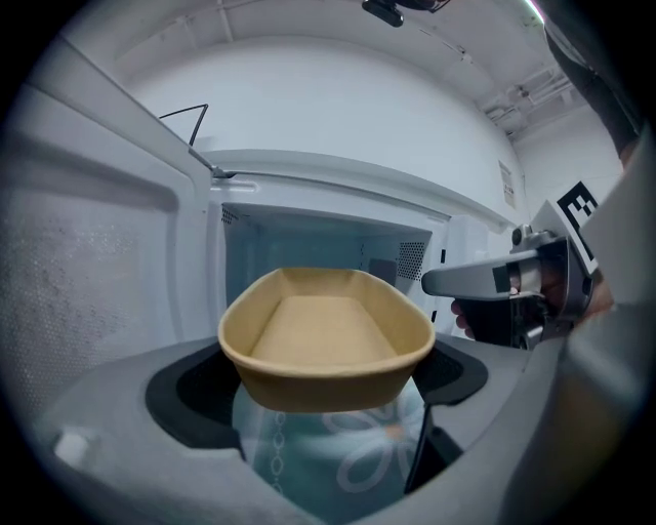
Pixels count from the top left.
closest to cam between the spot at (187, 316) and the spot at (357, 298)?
The spot at (187, 316).
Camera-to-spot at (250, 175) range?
13.6 centimetres.
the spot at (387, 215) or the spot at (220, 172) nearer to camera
The spot at (220, 172).
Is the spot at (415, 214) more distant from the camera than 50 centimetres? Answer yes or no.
No.
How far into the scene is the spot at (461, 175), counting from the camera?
97.4 centimetres.
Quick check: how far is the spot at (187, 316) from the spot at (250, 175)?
14.3 centimetres.
